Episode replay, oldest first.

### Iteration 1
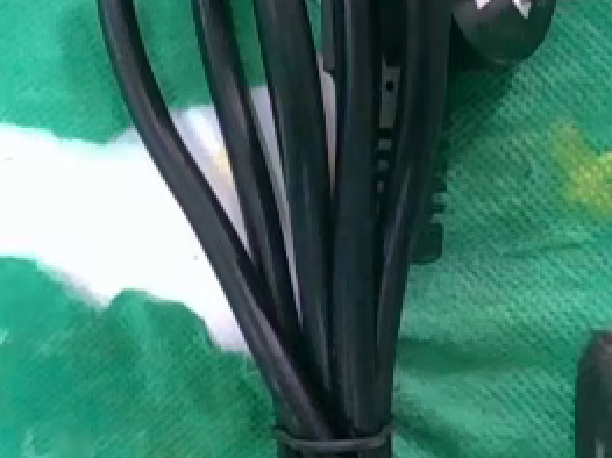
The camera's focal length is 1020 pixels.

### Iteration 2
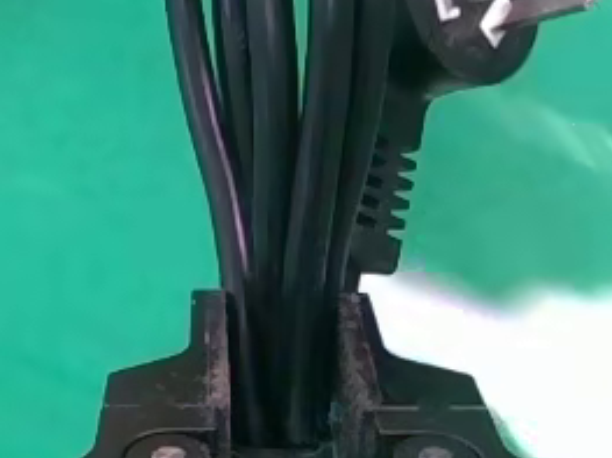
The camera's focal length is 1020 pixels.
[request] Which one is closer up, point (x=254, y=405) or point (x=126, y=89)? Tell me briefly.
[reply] Weighing point (x=254, y=405) against point (x=126, y=89) for camera distance, the nearer is point (x=254, y=405).
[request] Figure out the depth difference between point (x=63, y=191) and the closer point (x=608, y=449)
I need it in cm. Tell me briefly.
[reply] From the camera, point (x=63, y=191) is more distant than point (x=608, y=449) by 5.8 centimeters.
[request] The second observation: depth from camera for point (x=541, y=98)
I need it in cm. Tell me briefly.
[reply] Measured from the camera, point (x=541, y=98) is 32.8 centimeters away.
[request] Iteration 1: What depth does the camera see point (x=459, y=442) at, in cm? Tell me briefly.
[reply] Point (x=459, y=442) sits 19.6 centimeters from the camera.
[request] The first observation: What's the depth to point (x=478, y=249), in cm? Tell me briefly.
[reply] The distance from the camera to point (x=478, y=249) is 19.6 centimeters.
